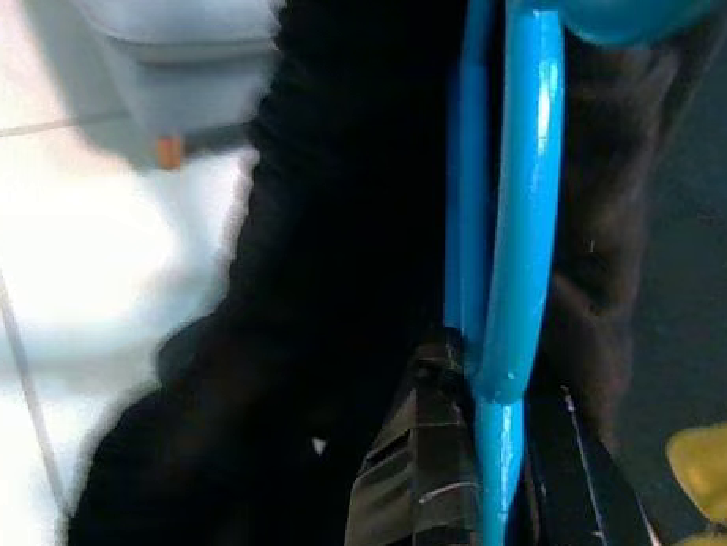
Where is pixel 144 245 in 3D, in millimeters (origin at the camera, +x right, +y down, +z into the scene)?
(-266, -35, 792)

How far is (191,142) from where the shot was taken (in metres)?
0.865

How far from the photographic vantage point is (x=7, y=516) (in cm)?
63.7

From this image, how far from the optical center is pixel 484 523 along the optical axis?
2.62 inches

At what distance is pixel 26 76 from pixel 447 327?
0.983 m

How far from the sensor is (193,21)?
0.607m

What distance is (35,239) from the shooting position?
77.7cm

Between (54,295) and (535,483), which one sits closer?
(535,483)

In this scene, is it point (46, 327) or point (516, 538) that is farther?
point (46, 327)

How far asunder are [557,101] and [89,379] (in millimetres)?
735

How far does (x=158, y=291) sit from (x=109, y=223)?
0.113 meters

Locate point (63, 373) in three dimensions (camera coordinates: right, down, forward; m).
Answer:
(-0.325, 0.109, 0.710)

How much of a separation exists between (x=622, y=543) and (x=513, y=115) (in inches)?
1.76

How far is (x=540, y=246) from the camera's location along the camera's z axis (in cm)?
6.1

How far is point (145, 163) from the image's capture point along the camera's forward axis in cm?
84.7

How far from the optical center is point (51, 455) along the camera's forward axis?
2.193ft

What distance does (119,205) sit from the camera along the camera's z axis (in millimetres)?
812

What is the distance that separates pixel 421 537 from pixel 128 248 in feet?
2.565

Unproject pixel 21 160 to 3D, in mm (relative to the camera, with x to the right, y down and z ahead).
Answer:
(-431, -143, 824)

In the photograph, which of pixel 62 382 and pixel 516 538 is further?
pixel 62 382
